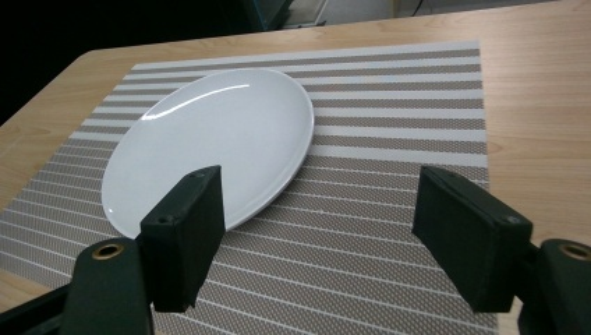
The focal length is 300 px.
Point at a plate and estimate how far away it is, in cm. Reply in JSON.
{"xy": [233, 122], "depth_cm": 30.0}
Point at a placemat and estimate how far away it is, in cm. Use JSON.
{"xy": [325, 268], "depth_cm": 19.1}
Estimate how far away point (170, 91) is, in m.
0.38
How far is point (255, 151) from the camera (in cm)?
26.8
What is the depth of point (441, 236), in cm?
8.7
